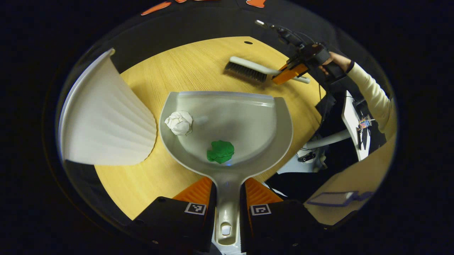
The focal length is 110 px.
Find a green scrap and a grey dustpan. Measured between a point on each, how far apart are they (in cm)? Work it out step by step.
Green scrap: pixel (220, 151), depth ≈ 14.9 cm
Grey dustpan: pixel (248, 117), depth ≈ 16.9 cm
Offset across the image ≈ 6.9 cm
Depth offset = 16.9 - 14.9 = 2.0 cm
Distance = √(offset across the image² + depth offset²) = √(6.9² + 2.0²) = 7.2 cm
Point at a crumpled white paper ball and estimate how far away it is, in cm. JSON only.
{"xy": [180, 122], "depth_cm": 14.5}
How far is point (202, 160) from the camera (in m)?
0.151
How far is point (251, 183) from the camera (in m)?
0.108
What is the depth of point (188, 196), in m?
0.082
